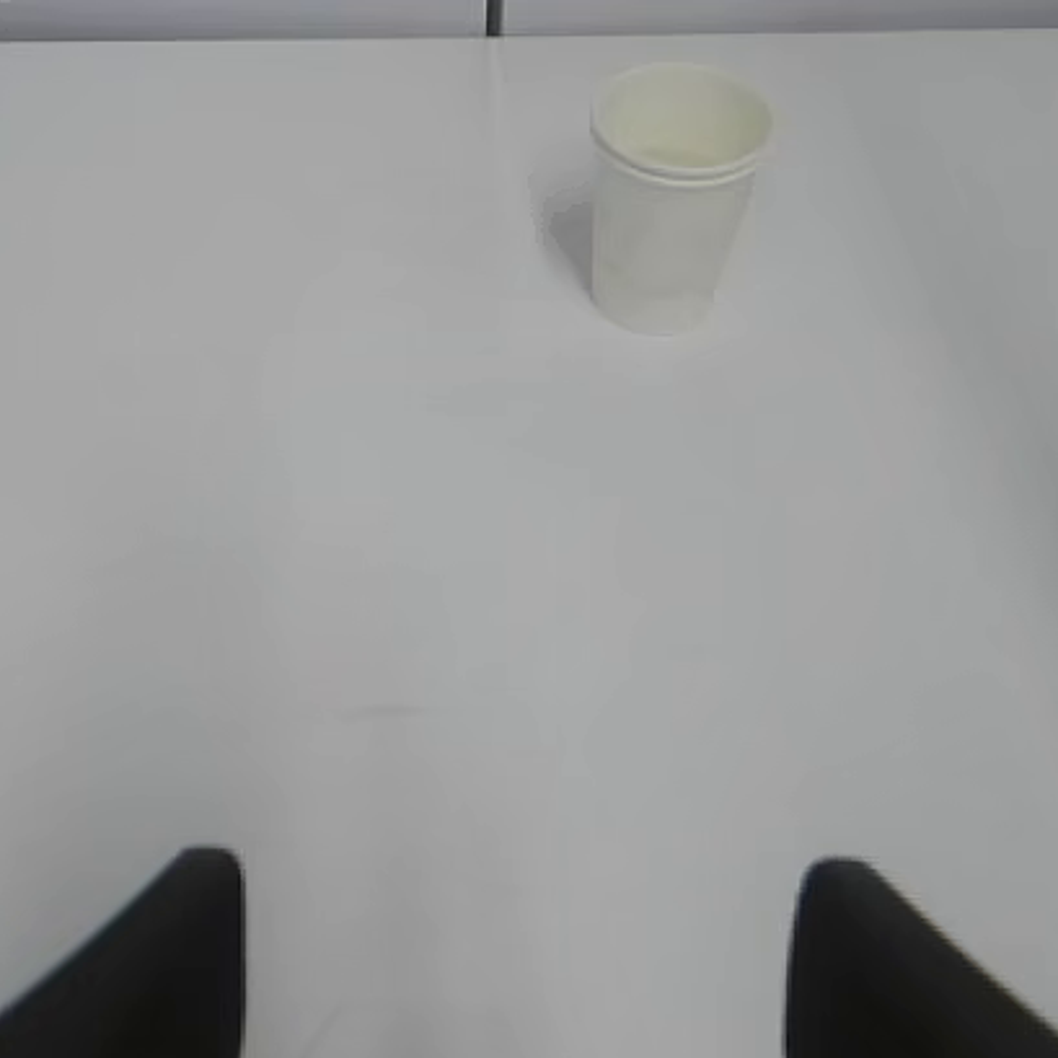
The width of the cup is 57 mm.
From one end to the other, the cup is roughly 102 mm.
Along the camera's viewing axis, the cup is 517 mm out.
